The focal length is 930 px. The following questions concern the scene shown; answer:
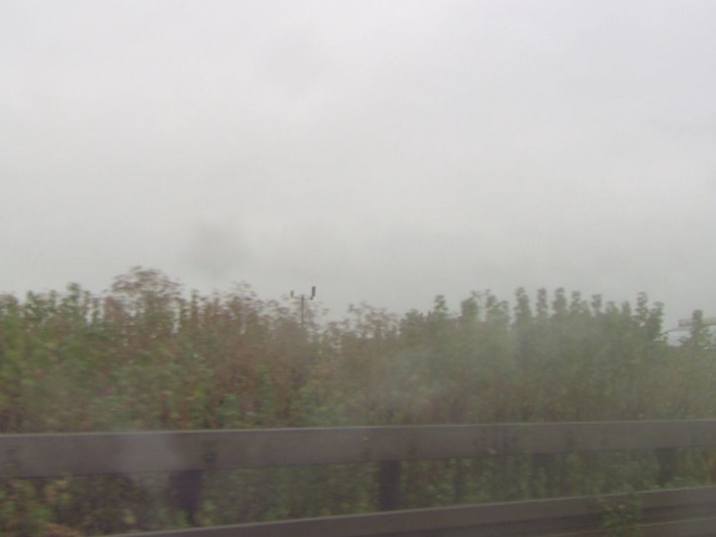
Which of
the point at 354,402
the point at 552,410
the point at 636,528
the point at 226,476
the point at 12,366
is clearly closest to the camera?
the point at 12,366

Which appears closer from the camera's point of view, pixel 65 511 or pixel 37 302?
pixel 65 511

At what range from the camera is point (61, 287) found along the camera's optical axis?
14.1ft

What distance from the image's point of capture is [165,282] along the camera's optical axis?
5842 millimetres

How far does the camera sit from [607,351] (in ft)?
22.2

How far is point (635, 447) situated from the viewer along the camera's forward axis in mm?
7127

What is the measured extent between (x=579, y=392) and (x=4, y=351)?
4.13m

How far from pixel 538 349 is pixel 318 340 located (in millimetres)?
1581

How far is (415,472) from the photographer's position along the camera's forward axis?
214 inches

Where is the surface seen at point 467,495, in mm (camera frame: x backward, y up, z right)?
(-5518, -1252, 603)

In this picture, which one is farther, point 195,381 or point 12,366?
point 195,381

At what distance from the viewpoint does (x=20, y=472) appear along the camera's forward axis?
3.59 m

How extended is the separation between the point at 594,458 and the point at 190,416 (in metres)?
3.13

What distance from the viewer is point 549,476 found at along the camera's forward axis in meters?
6.01

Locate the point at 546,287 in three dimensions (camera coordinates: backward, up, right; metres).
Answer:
(-6.59, -0.14, 1.19)

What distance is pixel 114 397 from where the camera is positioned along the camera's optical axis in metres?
4.38

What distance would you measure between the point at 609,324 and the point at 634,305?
0.66 feet

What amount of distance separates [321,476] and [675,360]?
3.27 meters

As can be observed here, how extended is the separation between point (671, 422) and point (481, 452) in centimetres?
185

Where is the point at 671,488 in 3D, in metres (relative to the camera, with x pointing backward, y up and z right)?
(-6.50, -1.38, 1.96)

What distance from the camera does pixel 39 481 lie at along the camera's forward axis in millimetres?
3794

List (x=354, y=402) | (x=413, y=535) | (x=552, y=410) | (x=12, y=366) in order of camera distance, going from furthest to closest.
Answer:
(x=552, y=410) → (x=354, y=402) → (x=413, y=535) → (x=12, y=366)

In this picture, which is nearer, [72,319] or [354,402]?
[72,319]
